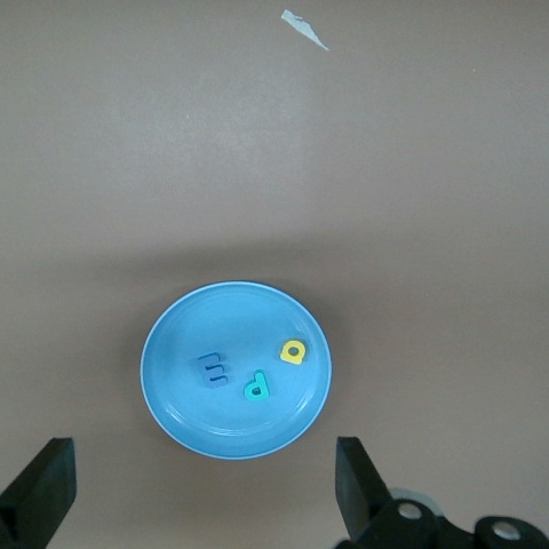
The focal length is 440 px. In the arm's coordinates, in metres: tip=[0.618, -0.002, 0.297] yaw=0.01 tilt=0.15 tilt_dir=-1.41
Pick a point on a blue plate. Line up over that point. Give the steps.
Blue plate: pixel (235, 372)
Going straight down, the gripper lands at: (217, 270)
Error right in the image ≈ 0.015 m
Error up in the image ≈ -0.112 m
Image right, in the arm's axes = (cos(yaw), sin(yaw)) = (cos(0.01), sin(0.01)) = (1.000, 0.010)
Image up, in the arm's axes = (-sin(yaw), cos(yaw)) = (-0.010, 1.000)
Move = error right · image right + error up · image up = 0.015 · (1.000, 0.010) + (-0.112) · (-0.010, 1.000) = (0.016, -0.112) m
New position = tip + move = (0.618, -0.002) + (0.016, -0.112) = (0.634, -0.114) m
Distance to move = √(0.016² + (-0.112)²) = 0.113 m
Lined up before moving (within 0.02 m)? 0.113 ≥ 0.02, so no
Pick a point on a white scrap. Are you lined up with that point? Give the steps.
White scrap: pixel (301, 25)
Going straight down, the gripper lands at: (217, 270)
Error right in the image ≈ 0.086 m
Error up in the image ≈ 0.234 m
Image right, in the arm's axes = (cos(yaw), sin(yaw)) = (cos(0.01), sin(0.01)) = (1.000, 0.010)
Image up, in the arm's axes = (-sin(yaw), cos(yaw)) = (-0.010, 1.000)
Move = error right · image right + error up · image up = 0.086 · (1.000, 0.010) + 0.234 · (-0.010, 1.000) = (0.084, 0.235) m
New position = tip + move = (0.618, -0.002) + (0.084, 0.235) = (0.702, 0.233) m
Distance to move = √(0.084² + 0.235²) = 0.250 m
Lined up (within 0.02 m)? 0.250 ≥ 0.02, so no
